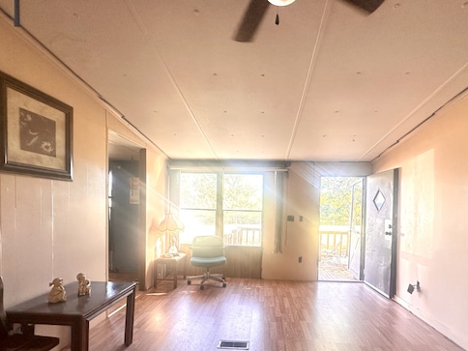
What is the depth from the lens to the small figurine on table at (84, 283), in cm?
222.1
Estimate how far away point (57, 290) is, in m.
2.03
